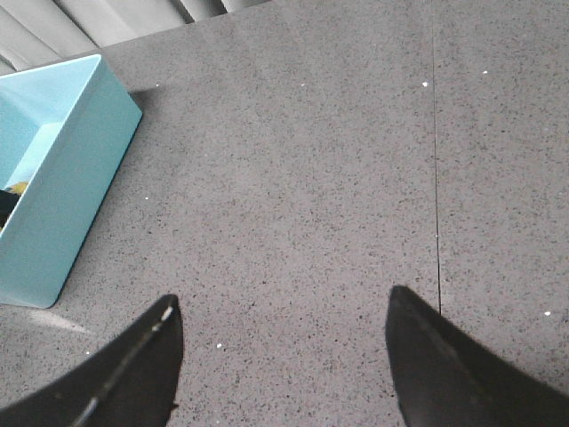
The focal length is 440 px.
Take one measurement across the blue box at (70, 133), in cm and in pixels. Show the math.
Actual size ~ 27.7 cm
Endpoints: (70, 60), (70, 267)
Apparent size = 267 - 60 = 207 px
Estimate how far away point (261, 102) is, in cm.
55.8
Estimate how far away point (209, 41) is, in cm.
68.0
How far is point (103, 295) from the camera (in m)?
0.489
